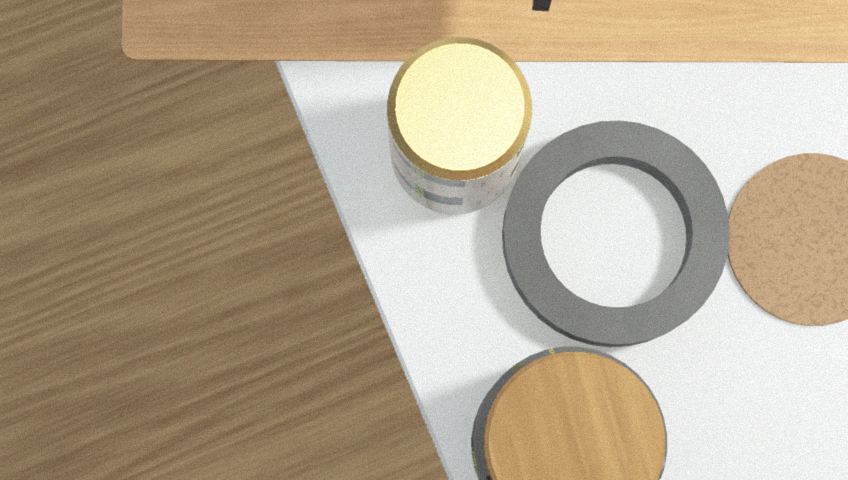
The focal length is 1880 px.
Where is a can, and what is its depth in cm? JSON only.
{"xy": [457, 124], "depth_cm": 84.5}
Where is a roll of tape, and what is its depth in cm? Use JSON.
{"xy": [653, 161], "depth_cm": 94.3}
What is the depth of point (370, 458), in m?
1.79
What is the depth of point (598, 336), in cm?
93.2
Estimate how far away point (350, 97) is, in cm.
97.1
